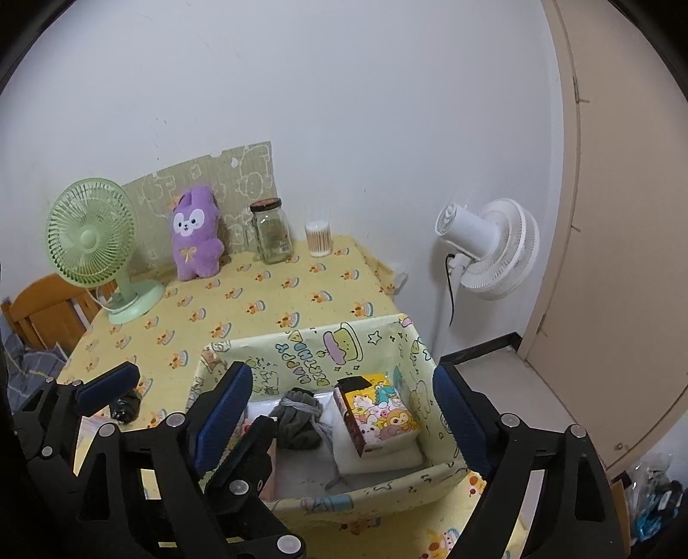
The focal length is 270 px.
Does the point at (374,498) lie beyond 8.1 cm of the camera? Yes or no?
yes
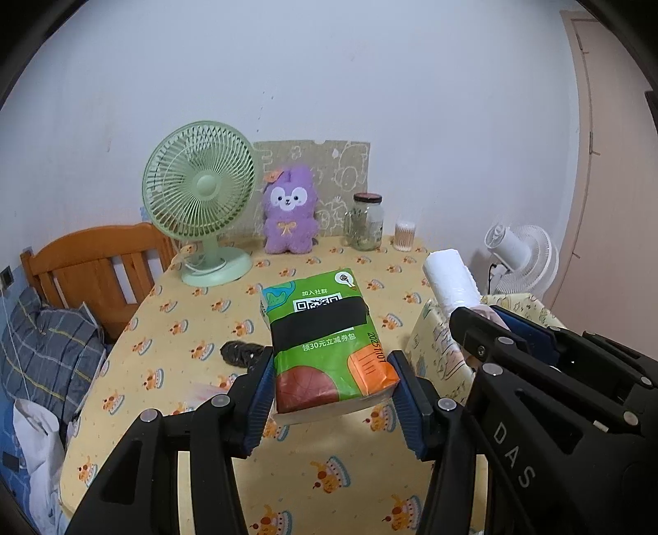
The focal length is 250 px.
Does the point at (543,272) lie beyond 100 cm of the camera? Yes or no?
no
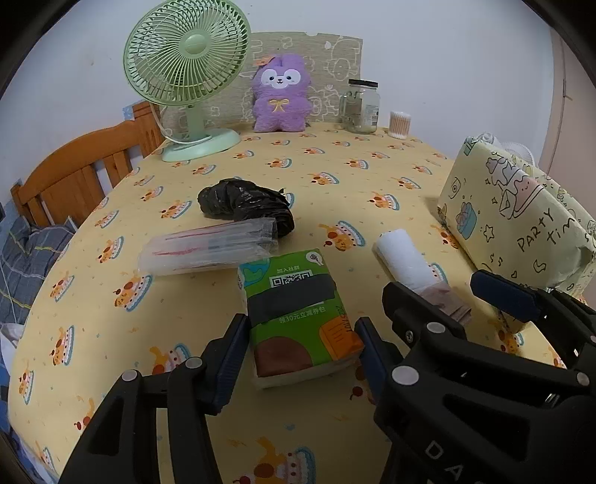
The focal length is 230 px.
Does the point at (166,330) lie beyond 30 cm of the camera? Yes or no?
no
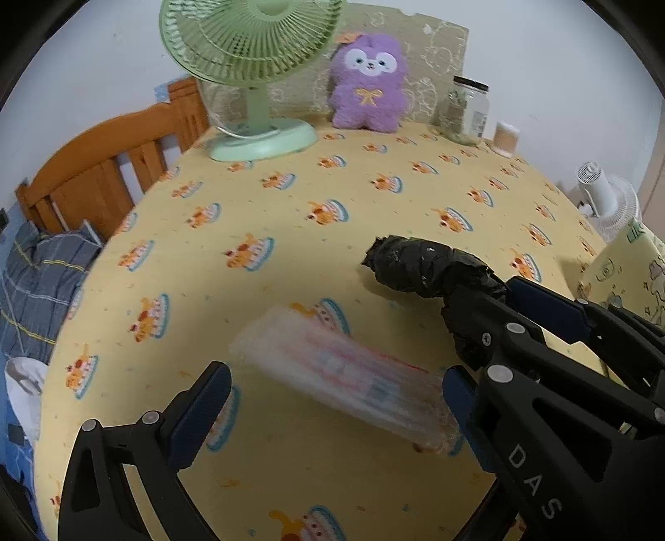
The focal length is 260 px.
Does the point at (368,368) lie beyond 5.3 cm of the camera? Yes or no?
yes
